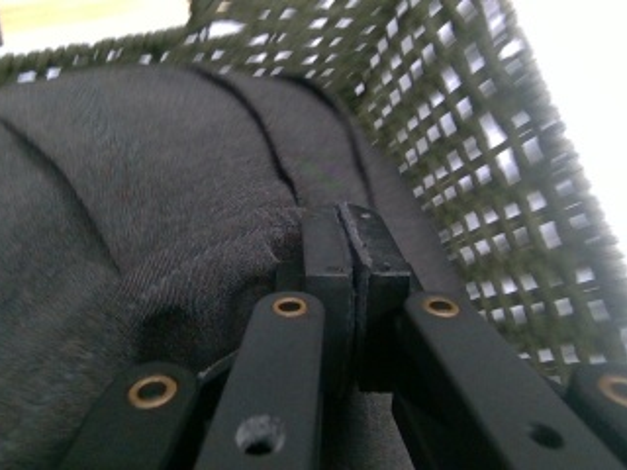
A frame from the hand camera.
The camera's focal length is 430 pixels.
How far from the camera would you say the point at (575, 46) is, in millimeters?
298 mm
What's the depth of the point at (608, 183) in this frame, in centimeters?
27.2 cm
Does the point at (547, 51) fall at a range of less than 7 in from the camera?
no
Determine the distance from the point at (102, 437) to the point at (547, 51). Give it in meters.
0.337 m
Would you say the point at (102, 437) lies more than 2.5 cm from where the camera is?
yes
